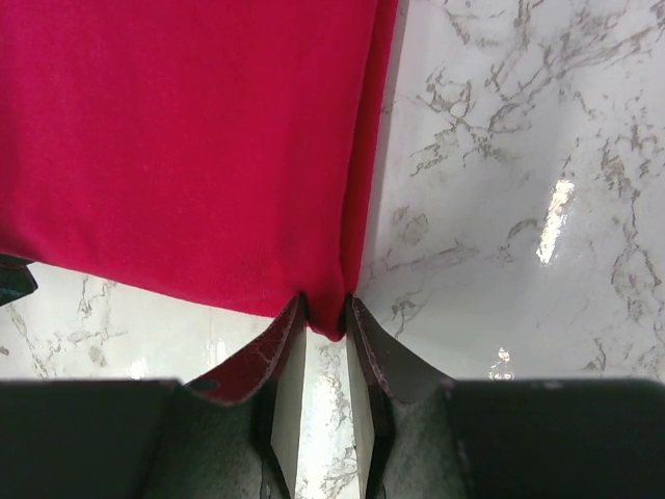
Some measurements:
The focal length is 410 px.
By my estimate, point column 593, row 58 is 10.3cm from the camera.
The nearer to the camera, of point column 286, row 61 and point column 161, row 266, is point column 286, row 61.
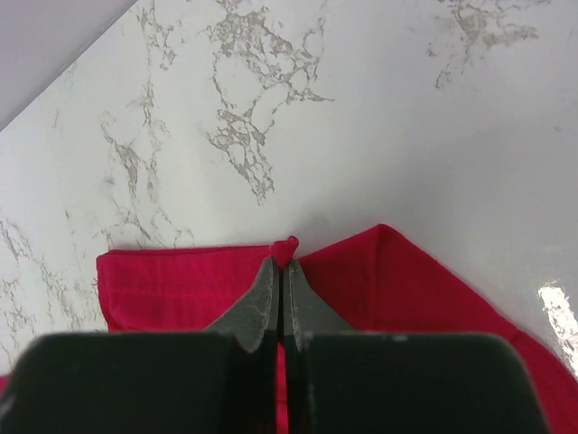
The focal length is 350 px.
By my estimate, point column 207, row 154 is 18.1cm from the camera.
The nearer to the camera, of point column 311, row 239 and point column 59, row 109, is point column 311, row 239.
